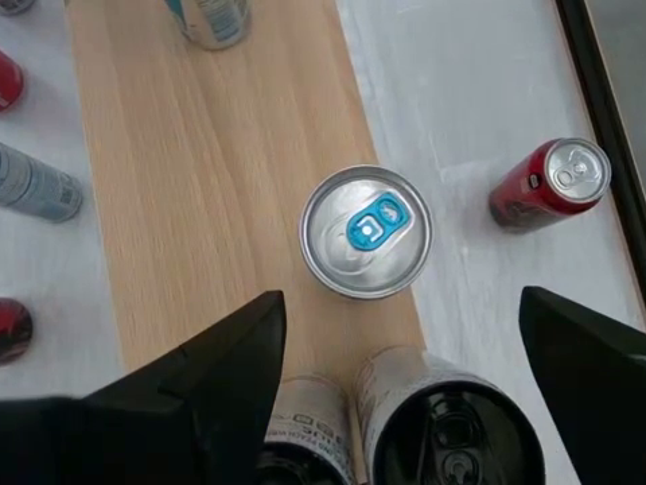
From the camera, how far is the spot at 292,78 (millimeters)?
roughly 320 millimeters

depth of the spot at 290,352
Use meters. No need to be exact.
roughly 0.29 meters

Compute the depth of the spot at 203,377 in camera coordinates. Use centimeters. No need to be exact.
roughly 6 centimeters

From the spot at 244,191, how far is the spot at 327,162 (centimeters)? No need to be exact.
roughly 6 centimeters

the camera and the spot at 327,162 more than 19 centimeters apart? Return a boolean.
true

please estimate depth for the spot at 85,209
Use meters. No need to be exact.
roughly 0.46 meters

